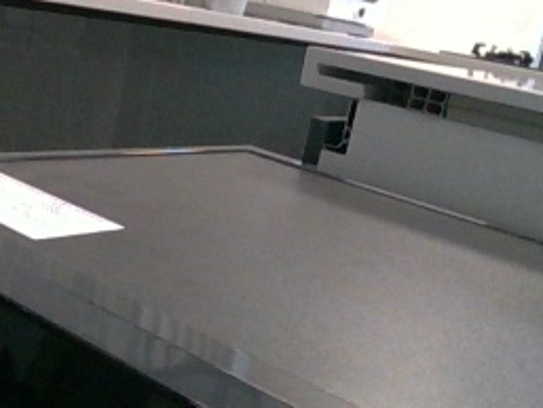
1. distance camera the point at <396, 406>
In cm, please. Roughly is fine. Spell it out.
thirty-seven centimetres
2. I need to know which is nearer the camera, the point at <493, 349> or the point at <438, 254>.
the point at <493, 349>
3. Where along the depth axis is the point at <235, 377>, counting from the camera? In cm, please. Roughly is fine. Spell it out.
thirty-four centimetres
4. How far is the point at <408, 288> from me, looking through this camera? In cm, please. Roughly is fine. Spell it out.
fifty-six centimetres
5. depth of the point at <235, 341>
In cm, please. Roughly is fine. Spell it out.
thirty-nine centimetres
6. Along the viewing direction, how far away is the point at <193, 292>? In cm, please. Roughly is fine. Spell it out.
forty-four centimetres
